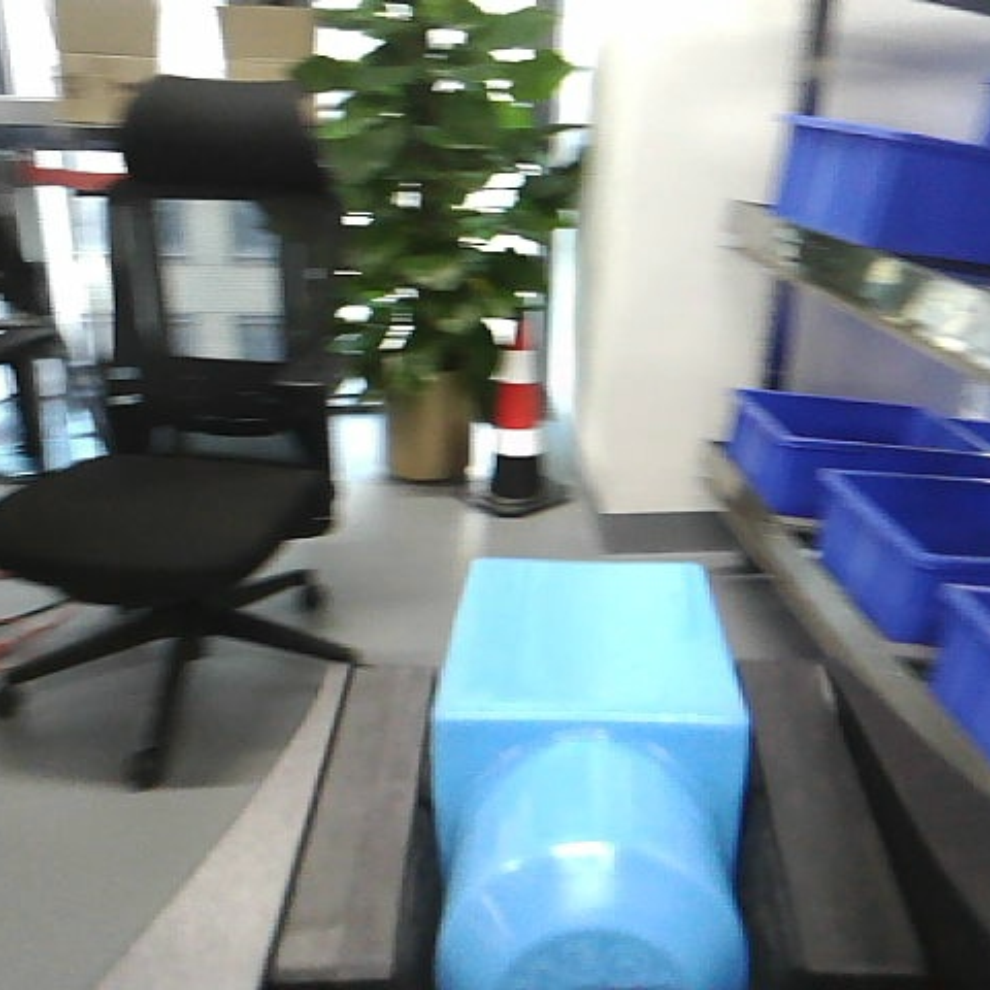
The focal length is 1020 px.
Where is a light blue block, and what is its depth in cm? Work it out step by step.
Location: (588, 716)
Endpoints: (434, 713), (747, 713)
Size in pixels = 747 - 434 = 313 px
True size ≈ 2.9 cm
Distance from the camera = focal length × true size / size in pixels = 1020 × 2.9 / 313 = 9.5 cm
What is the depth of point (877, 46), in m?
2.247
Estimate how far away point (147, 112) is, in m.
1.978
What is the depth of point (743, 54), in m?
2.250
